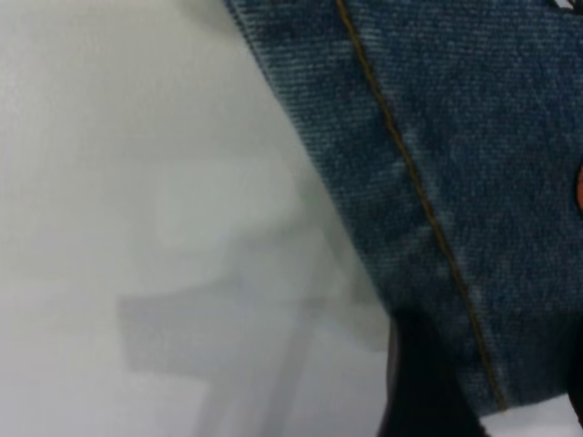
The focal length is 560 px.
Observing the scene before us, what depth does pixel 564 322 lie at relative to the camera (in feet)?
0.398

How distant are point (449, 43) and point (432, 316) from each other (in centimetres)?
5.7

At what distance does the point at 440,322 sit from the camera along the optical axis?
0.122 meters

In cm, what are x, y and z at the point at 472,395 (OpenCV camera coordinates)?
(3.9, 3.8, 12.5)

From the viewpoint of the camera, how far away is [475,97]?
4.49 inches

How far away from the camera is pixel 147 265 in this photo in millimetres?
131

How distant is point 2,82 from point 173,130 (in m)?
0.035

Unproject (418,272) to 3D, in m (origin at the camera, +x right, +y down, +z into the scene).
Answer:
(0.026, 0.010, 0.120)

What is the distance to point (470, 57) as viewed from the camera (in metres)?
0.112

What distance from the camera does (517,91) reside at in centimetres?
11.4

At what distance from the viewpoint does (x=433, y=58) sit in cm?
11.2

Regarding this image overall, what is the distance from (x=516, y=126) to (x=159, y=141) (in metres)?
0.075

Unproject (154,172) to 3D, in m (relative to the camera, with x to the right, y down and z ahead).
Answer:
(-0.031, -0.012, 0.123)

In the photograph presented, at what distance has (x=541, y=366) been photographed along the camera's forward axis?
12.5 centimetres

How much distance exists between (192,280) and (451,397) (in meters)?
0.067

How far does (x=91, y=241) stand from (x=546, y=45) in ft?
0.348

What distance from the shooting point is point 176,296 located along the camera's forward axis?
0.441 ft

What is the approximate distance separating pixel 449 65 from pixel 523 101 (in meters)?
0.017
